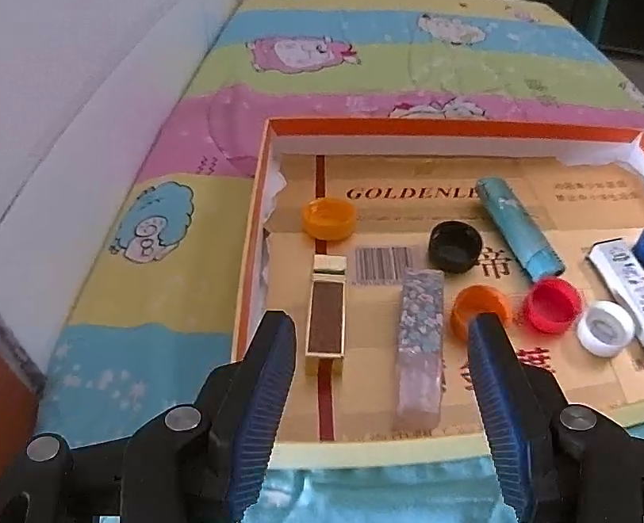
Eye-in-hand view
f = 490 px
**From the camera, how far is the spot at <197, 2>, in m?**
0.469 m

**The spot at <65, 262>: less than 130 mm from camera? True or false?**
false

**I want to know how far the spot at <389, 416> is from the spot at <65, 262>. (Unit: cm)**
19.2 cm

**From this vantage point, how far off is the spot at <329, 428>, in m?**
0.212 m

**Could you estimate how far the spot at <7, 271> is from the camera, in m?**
0.198 m

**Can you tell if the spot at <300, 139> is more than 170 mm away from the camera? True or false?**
true

